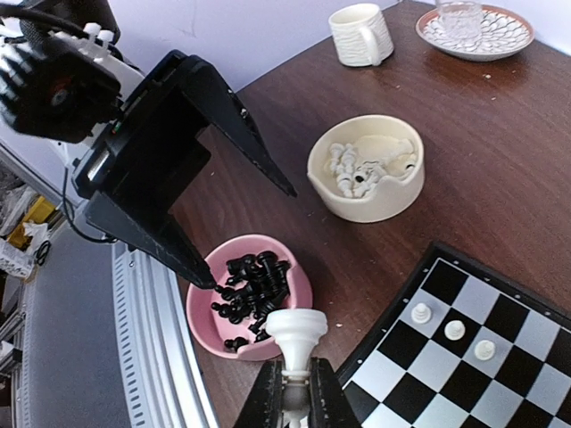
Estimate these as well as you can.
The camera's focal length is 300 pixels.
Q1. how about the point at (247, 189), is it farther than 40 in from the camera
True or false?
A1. False.

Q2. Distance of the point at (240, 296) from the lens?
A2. 11.8 in.

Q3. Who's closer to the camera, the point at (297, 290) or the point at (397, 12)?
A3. The point at (297, 290).

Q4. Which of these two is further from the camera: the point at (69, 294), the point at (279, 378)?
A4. The point at (69, 294).

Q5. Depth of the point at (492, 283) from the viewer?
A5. 8.2 in.

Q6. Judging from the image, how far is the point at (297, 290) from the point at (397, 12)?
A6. 25.8 in.

